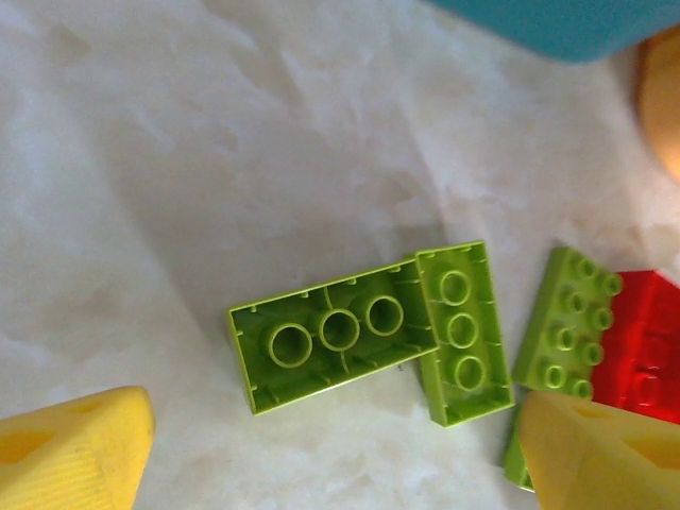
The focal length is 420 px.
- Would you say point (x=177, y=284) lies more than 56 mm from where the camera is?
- yep
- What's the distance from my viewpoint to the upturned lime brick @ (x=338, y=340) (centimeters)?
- 13 cm, roughly.
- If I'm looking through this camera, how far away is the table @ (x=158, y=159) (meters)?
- It's roughly 0.14 m from the lens.
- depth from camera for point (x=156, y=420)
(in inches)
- Looks like 5 in.
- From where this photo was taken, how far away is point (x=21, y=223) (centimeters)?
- I'd estimate 12 cm.
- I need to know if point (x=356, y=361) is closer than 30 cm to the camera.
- yep
